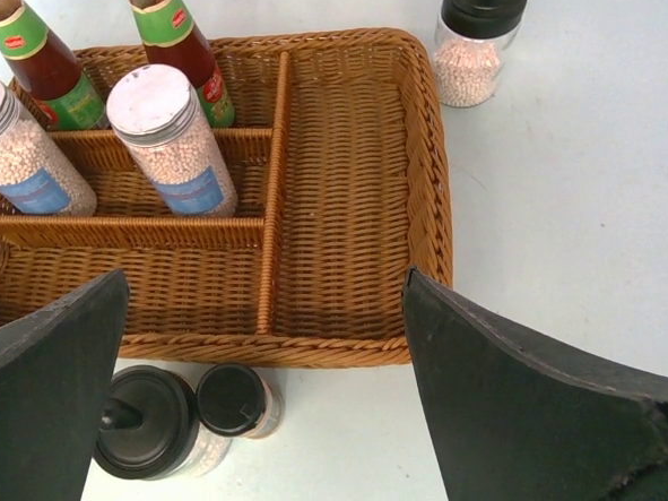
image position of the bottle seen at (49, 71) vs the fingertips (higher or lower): higher
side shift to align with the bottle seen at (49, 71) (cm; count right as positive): -17.7
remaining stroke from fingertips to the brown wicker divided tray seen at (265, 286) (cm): 10.5
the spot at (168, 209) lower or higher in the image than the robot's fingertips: higher
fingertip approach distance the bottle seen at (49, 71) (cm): 27.0
